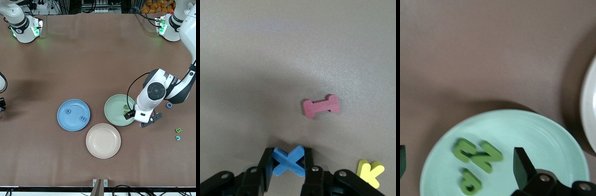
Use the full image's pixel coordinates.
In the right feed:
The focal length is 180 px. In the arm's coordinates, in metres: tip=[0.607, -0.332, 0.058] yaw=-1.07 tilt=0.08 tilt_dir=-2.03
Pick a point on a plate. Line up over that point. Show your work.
Plate: pixel (541, 136)
Where the gripper would land: (460, 132)
Error right in the picture: about 0.097 m
Error up in the picture: about -0.010 m
Picture right, in the arm's axes = (cos(yaw), sin(yaw)) = (cos(-1.07), sin(-1.07)) = (0.480, -0.877)
Picture up, in the arm's axes = (-sin(yaw), cos(yaw)) = (0.877, 0.480)
Move = error right * picture right + error up * picture up = 0.097 * (0.480, -0.877) + (-0.010) * (0.877, 0.480) = (0.038, -0.090) m
Target = tip + move = (0.607, -0.332) + (0.038, -0.090) = (0.645, -0.422) m
Distance to move = sqrt(0.038^2 + (-0.090)^2) = 0.098 m
Lined up before the move (within 0.02 m)? 0.098 >= 0.02, so no
